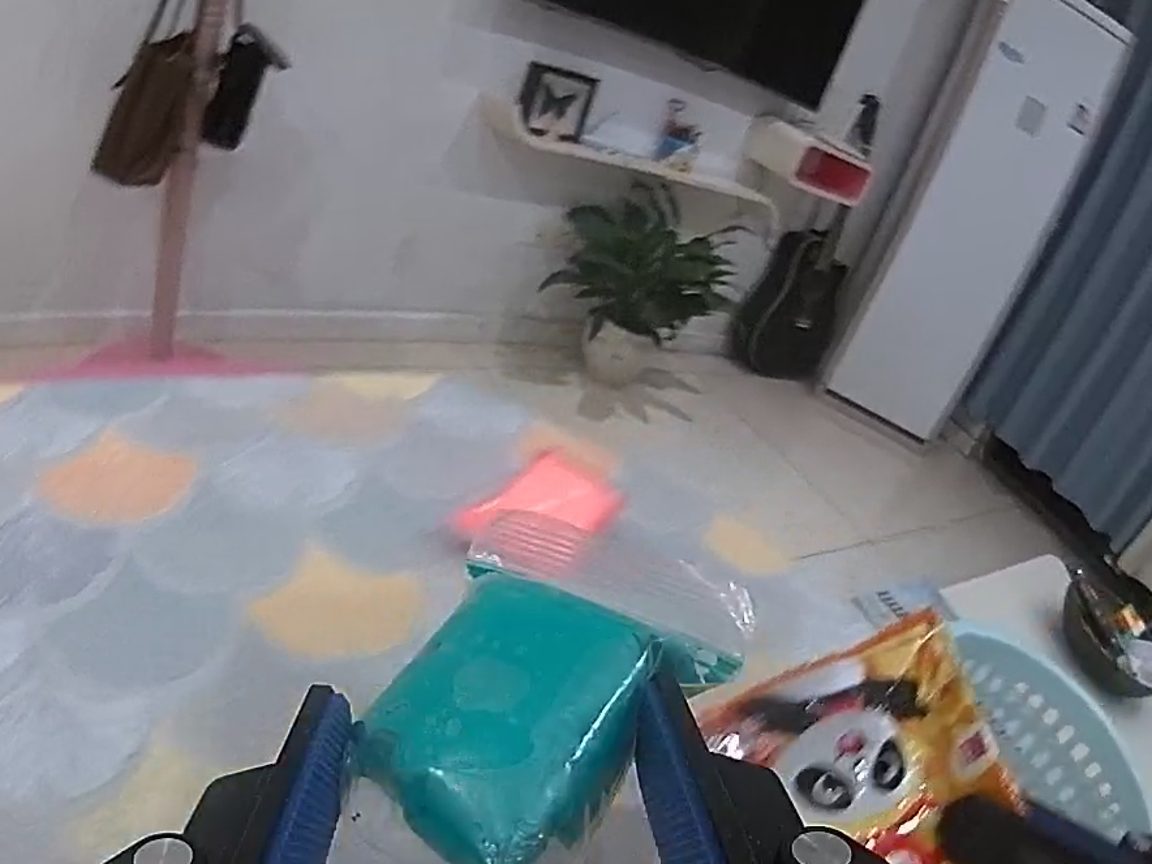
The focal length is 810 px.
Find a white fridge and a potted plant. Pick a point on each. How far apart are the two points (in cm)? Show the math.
White fridge: at (1021, 103), depth: about 188.9 cm
Potted plant: at (644, 279), depth: about 190.3 cm
Difference in the image plane: about 145.8 cm
Depth difference = 190.3 - 188.9 = 1.4 cm
Total distance = sqrt(difference in the image plane^2 + depth difference^2) = sqrt(145.8^2 + 1.4^2) = 145.8 cm
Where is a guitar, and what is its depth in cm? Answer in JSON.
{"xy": [782, 326], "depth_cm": 249.5}
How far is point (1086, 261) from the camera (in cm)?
218.6
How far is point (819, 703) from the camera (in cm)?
18.2
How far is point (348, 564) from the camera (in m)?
0.272
